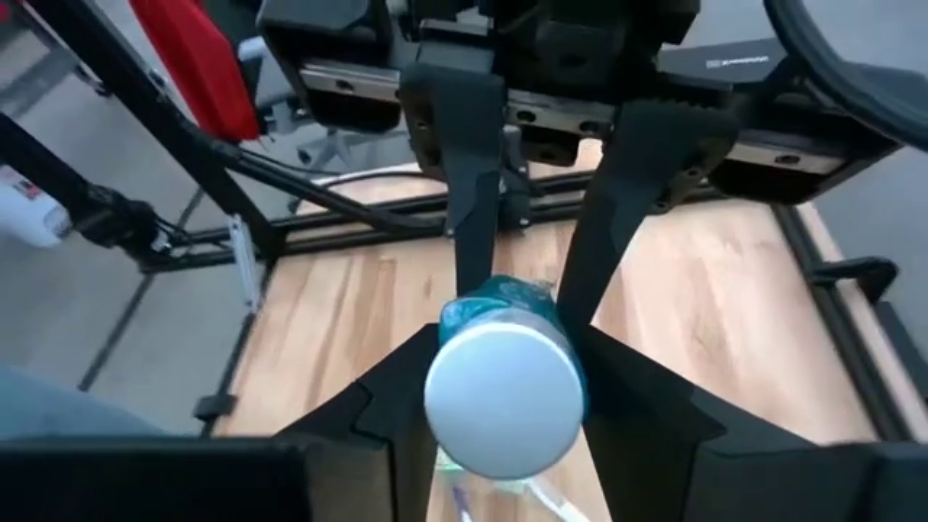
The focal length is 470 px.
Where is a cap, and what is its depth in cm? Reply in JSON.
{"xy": [506, 399], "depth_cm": 6.5}
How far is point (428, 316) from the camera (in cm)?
62.9
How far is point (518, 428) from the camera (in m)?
0.065
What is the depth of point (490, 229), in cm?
12.8
